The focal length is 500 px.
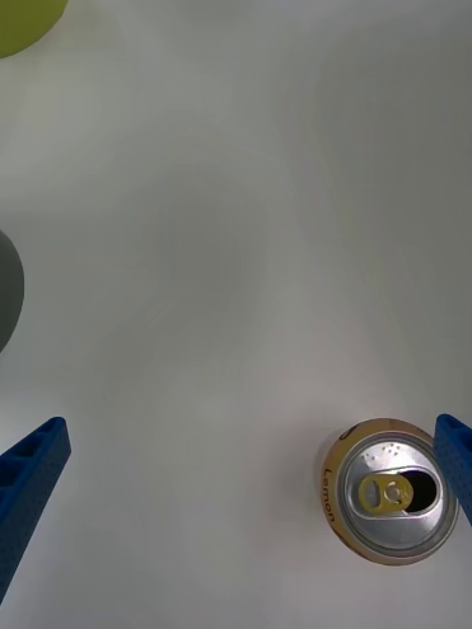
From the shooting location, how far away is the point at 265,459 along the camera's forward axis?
353mm

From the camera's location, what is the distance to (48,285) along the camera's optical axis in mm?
408

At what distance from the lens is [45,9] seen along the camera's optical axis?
0.463 meters

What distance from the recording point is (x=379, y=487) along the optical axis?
0.226 meters

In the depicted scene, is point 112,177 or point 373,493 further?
point 112,177

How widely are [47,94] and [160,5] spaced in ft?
0.462

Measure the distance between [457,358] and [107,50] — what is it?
0.414 metres

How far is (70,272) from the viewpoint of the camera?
0.408 m

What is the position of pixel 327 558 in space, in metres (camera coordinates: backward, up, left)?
(-0.333, -0.160, -0.060)

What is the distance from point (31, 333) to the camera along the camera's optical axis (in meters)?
0.399

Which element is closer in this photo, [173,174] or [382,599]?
[382,599]

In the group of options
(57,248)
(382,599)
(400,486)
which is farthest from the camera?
(57,248)

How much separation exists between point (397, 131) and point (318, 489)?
0.292 m

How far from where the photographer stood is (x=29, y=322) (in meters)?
0.401

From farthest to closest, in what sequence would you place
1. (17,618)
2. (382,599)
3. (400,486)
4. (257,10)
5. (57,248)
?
(257,10), (57,248), (17,618), (382,599), (400,486)

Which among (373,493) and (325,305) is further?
(325,305)

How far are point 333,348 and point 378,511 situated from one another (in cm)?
15.6

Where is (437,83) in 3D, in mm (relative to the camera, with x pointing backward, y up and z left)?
(-415, 201, -174)

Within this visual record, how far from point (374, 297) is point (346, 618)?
0.214 m

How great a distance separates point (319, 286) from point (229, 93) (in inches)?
7.77

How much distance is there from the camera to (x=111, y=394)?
37.8 cm

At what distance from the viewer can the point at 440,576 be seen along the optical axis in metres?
0.322

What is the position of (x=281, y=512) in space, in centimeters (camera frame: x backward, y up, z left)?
(-34.3, -13.4, -3.1)
